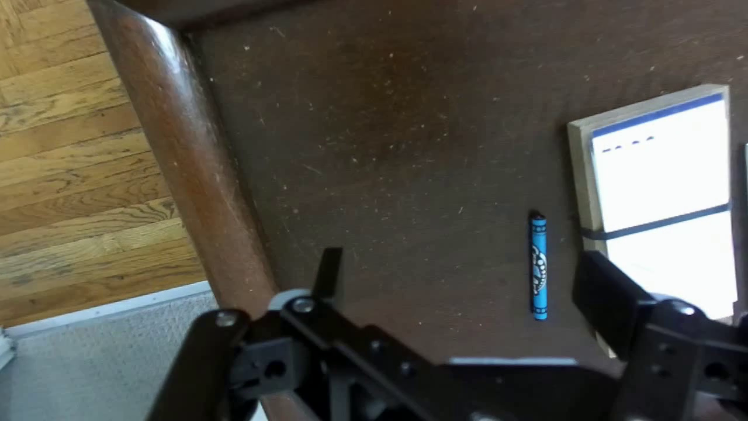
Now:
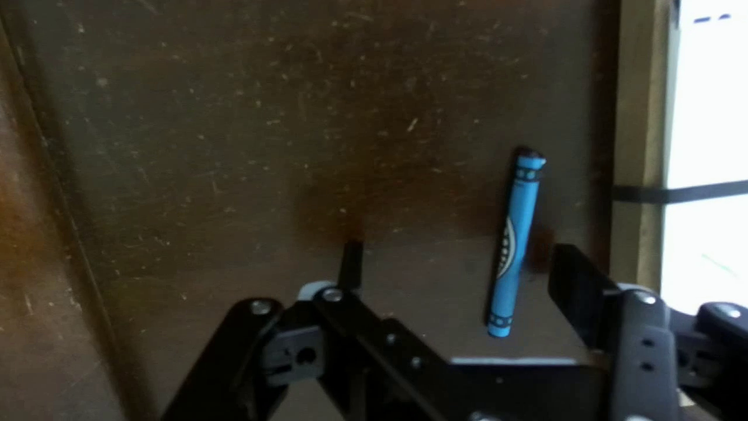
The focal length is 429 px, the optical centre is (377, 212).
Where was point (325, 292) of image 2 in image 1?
on the gripper
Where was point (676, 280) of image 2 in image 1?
hidden
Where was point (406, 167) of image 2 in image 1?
[459, 232]
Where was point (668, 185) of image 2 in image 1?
[605, 230]
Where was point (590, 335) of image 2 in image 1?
on the gripper
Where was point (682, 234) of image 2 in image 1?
[619, 254]
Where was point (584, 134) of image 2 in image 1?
[559, 202]
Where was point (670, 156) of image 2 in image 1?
[604, 215]
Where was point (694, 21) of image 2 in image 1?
[602, 151]
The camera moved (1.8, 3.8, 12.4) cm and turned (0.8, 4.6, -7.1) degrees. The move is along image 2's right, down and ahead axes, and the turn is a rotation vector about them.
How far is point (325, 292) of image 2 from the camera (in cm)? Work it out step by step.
Same point in image 1: it moves with the camera, so can't triangulate
Estimated depth ≈ 11.9 cm
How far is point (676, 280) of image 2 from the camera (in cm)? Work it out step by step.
Same point in image 1: hidden, so can't triangulate
Estimated depth ≈ 14.9 cm
